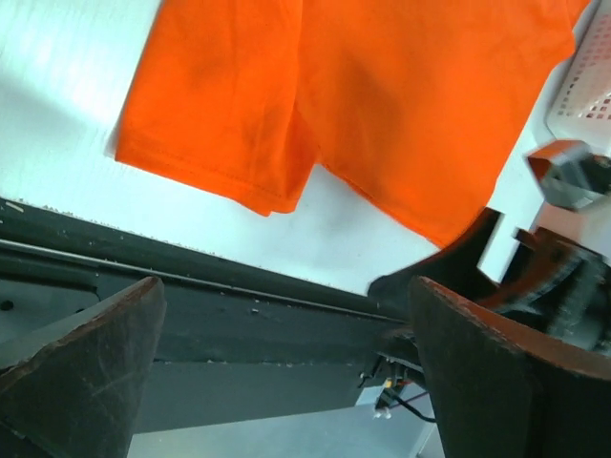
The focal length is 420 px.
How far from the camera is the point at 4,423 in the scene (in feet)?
0.204

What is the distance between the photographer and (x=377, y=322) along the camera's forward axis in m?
0.534

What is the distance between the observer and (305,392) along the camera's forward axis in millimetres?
473

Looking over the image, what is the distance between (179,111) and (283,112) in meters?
0.080

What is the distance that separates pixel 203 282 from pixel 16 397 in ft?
0.840

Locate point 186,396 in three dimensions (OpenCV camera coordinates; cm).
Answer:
(-10.3, 14.3, 34.2)

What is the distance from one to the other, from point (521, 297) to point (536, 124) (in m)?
0.514

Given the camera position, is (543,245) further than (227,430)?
No

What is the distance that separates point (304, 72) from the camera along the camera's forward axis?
0.302 m

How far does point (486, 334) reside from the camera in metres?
0.090

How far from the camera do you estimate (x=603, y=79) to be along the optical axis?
0.601 metres

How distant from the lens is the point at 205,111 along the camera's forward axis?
0.851ft

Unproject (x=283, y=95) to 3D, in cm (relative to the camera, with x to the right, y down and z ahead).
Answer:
(-1.8, -9.5, 29.6)

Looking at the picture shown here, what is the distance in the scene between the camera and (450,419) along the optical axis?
110 millimetres

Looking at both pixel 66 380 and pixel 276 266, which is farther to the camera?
pixel 276 266

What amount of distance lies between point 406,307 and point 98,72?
283 mm

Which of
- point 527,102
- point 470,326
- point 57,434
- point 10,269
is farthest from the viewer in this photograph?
point 527,102

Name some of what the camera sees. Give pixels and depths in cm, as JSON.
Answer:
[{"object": "orange shirt", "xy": [361, 86], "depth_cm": 35.0}]
